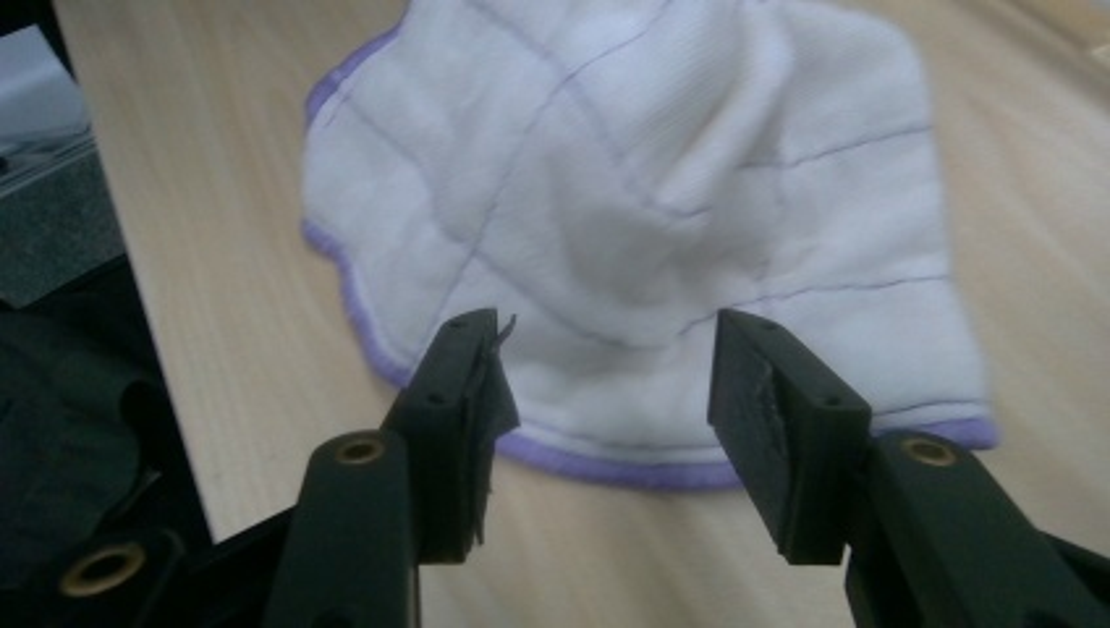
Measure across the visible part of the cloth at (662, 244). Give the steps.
Physical size ~ 18.8 cm
Edge pixels: (315, 244), (946, 244)
Size in the image = 946 - 315 = 631 px
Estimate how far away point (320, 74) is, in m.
0.216
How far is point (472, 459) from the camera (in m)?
0.077
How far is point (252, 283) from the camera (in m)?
0.181
